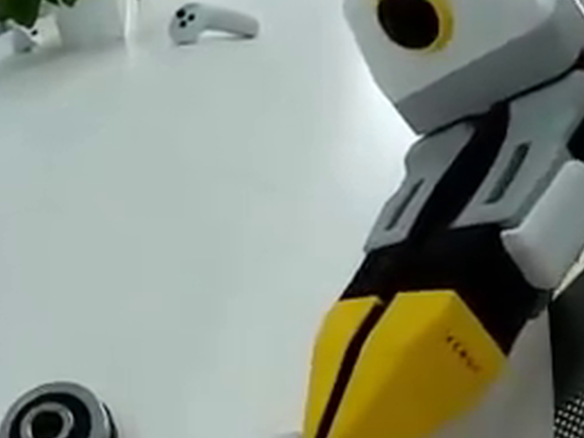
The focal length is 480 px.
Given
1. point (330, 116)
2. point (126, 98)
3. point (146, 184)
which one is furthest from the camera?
point (126, 98)

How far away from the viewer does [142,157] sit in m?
0.331

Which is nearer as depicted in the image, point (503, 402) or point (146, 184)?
point (503, 402)

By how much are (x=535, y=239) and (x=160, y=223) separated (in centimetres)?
20.5

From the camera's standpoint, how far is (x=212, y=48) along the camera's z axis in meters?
0.593

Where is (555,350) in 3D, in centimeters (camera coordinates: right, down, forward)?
(12.6, 6.1, 19.9)

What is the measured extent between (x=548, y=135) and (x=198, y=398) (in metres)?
0.146

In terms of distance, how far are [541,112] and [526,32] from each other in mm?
25

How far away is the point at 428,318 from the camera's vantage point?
0.325 ft

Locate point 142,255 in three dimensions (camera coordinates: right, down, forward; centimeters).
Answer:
(-7.7, 1.7, 23.7)

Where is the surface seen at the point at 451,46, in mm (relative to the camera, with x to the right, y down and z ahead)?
(51, -57, 144)

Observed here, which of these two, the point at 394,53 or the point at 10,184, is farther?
the point at 10,184

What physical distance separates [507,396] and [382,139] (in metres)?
0.220

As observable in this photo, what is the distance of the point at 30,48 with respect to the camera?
76.7 cm

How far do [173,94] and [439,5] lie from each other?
0.350 metres

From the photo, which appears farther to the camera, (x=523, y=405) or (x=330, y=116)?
(x=330, y=116)

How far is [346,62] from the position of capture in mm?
516

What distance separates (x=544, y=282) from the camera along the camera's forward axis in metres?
0.105

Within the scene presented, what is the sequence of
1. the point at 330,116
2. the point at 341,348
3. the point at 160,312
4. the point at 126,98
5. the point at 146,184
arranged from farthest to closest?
1. the point at 126,98
2. the point at 330,116
3. the point at 146,184
4. the point at 160,312
5. the point at 341,348

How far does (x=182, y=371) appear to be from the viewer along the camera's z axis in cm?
17.6

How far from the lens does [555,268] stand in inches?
4.09

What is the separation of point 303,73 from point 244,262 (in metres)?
0.303

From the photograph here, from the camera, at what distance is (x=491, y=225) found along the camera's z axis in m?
0.108
